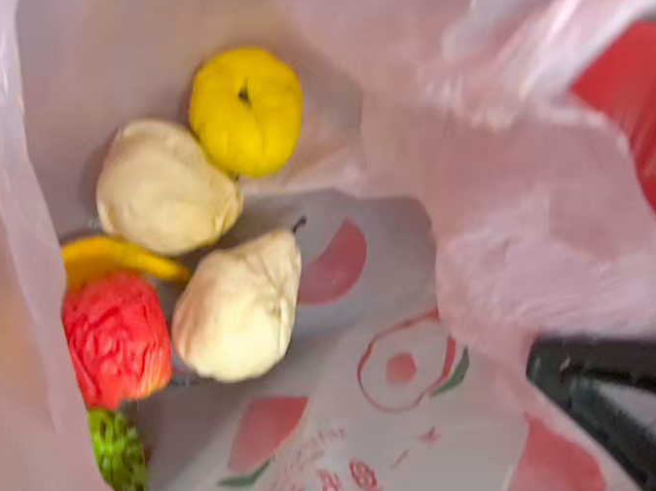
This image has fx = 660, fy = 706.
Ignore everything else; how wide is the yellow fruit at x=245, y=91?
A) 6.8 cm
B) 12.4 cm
A
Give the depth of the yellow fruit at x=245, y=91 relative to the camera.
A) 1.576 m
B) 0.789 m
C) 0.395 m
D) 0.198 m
C
